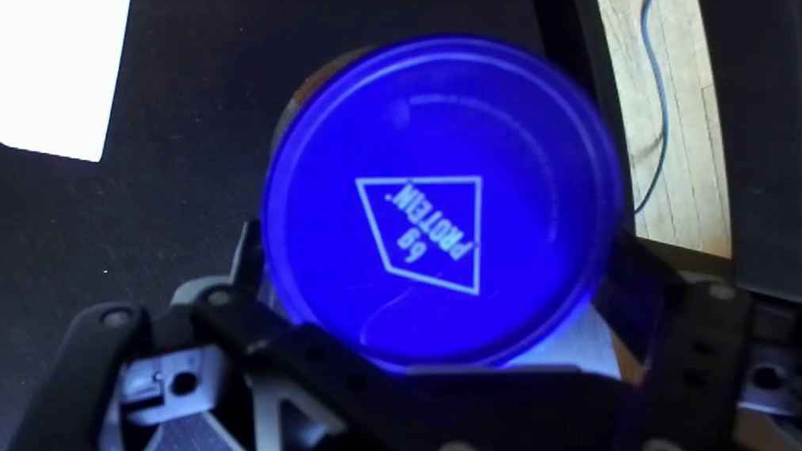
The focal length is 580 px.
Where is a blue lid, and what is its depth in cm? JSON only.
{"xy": [441, 210], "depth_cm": 14.2}
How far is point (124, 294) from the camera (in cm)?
34.7
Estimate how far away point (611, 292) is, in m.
0.142
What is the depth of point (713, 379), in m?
0.086
